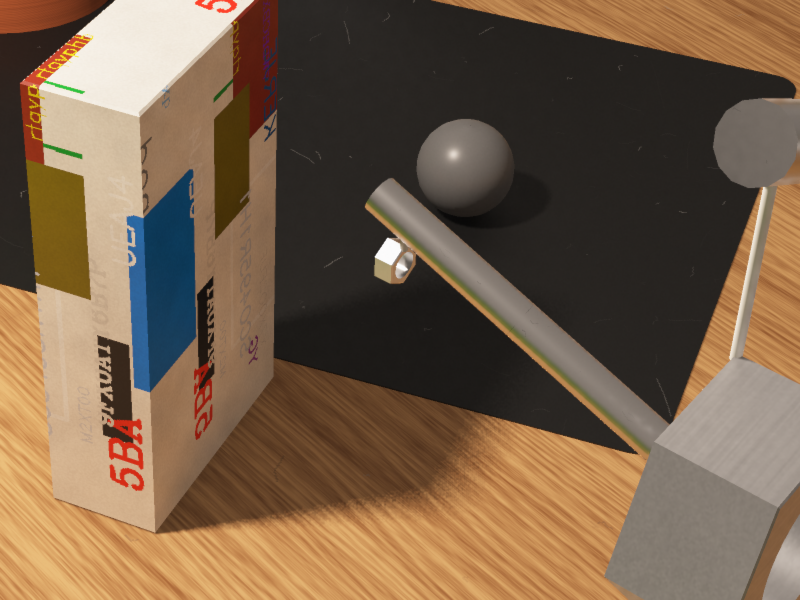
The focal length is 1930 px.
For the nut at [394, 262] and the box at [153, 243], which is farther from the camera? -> The box.
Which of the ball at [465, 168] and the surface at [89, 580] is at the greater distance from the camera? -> The ball at [465, 168].
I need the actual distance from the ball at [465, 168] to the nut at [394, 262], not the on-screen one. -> 32.1cm.
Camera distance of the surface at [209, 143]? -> 59.1cm.
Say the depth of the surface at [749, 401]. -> 27.8cm.
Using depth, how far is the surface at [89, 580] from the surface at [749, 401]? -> 38.3cm.
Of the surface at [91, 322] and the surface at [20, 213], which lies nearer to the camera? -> The surface at [91, 322].
